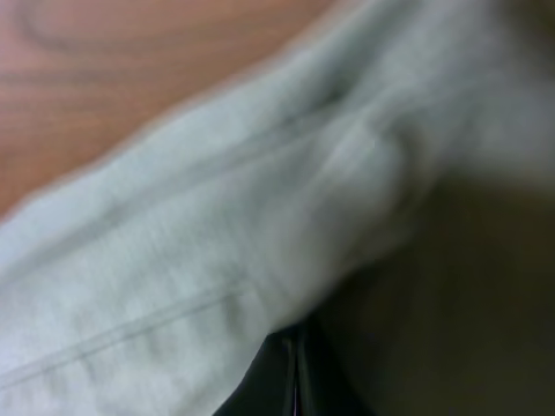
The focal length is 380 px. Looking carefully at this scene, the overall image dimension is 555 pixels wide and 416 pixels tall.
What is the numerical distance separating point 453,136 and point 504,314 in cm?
4.8

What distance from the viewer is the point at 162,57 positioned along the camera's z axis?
0.14 m

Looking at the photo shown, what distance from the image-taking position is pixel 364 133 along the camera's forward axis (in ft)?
0.37

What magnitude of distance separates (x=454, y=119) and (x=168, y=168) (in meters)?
0.10

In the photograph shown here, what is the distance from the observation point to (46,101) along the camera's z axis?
173 mm

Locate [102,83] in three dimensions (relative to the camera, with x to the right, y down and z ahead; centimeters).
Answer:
(-7.1, -5.1, 15.5)

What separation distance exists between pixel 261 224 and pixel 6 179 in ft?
0.44

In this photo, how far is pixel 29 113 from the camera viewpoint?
0.18 m

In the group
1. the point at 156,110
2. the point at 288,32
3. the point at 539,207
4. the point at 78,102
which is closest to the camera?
the point at 539,207

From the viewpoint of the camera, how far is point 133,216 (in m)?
0.15

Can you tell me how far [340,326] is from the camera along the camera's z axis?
0.11 meters

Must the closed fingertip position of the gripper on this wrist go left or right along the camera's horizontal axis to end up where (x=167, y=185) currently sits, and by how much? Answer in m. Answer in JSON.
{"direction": "left", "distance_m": 0.046}

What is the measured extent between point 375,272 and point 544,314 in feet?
0.14

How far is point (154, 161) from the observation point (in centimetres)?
14.4

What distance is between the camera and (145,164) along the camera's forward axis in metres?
0.15

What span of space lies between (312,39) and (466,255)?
77mm

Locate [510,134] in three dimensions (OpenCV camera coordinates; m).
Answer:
(0.061, -0.019, 0.094)

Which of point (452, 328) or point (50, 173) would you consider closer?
point (452, 328)

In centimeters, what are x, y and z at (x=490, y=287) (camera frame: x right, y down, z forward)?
(5.4, 2.0, 9.1)

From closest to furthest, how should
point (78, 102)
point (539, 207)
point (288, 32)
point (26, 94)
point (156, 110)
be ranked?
point (539, 207) → point (288, 32) → point (156, 110) → point (78, 102) → point (26, 94)

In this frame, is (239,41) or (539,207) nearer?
(539,207)

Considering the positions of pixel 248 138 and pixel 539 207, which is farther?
pixel 248 138

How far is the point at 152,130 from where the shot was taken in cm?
13.9

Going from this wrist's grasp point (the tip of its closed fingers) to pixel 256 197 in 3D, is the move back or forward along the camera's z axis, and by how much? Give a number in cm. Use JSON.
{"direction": "forward", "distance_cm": 3.4}

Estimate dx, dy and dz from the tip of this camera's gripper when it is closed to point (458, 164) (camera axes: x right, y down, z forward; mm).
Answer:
(44, -46, 4)

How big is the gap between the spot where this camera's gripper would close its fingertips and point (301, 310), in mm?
22

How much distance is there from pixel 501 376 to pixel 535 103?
6.9 cm
